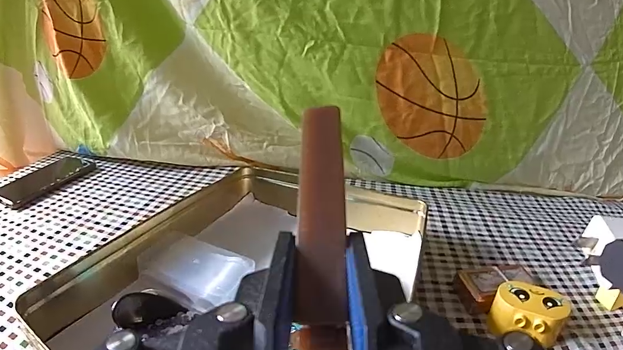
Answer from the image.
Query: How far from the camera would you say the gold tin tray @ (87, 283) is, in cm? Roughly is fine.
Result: That's 19 cm.
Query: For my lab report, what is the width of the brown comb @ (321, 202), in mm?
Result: 16 mm wide.
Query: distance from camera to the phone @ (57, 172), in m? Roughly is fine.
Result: Approximately 0.40 m.
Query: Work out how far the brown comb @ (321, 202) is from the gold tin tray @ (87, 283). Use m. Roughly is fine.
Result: About 0.18 m.
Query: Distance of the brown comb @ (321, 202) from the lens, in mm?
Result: Roughly 125 mm.
